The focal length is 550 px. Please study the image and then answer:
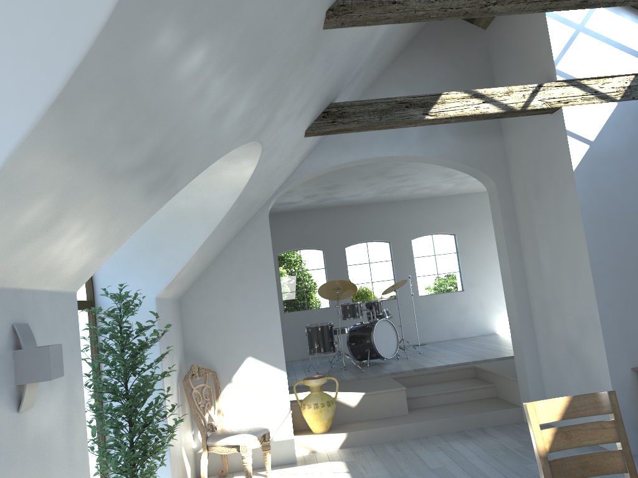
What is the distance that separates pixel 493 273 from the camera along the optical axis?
1140 centimetres

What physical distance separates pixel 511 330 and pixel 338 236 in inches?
213

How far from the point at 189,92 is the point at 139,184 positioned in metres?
0.51

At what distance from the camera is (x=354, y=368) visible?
8595 mm

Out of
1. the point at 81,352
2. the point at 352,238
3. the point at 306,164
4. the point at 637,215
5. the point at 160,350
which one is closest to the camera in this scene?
the point at 81,352

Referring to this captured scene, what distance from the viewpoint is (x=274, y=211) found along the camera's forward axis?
10842mm

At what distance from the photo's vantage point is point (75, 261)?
8.01ft

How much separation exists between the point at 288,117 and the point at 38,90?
255 centimetres

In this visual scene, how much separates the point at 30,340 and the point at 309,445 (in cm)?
438

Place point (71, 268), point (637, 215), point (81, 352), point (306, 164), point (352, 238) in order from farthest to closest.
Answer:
1. point (352, 238)
2. point (306, 164)
3. point (637, 215)
4. point (81, 352)
5. point (71, 268)

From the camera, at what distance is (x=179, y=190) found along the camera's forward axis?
2983mm

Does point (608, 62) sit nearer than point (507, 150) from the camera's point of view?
Yes

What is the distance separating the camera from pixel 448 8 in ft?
9.83

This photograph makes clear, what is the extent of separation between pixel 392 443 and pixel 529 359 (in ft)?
5.73

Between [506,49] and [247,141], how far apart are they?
3.82 m

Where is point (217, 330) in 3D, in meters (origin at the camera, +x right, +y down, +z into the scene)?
(-1.06, 0.96, 5.79)

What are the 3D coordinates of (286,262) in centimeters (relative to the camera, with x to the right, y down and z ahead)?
(-65, 47, 1120)

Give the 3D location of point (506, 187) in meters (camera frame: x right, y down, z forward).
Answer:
(2.11, -0.59, 6.22)

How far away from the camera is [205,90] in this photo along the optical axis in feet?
7.48

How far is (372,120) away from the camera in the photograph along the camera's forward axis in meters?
4.88

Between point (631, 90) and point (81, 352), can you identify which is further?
point (631, 90)

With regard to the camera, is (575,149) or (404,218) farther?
(404,218)

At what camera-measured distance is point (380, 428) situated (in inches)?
238
